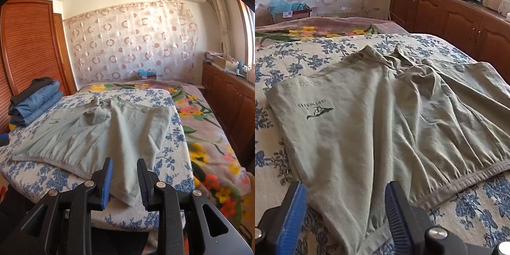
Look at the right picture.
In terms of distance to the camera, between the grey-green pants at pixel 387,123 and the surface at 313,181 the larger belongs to the grey-green pants at pixel 387,123.
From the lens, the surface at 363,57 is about 15.2 inches away.
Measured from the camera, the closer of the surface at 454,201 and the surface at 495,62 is the surface at 454,201.
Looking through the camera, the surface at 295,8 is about 68.0 inches away.
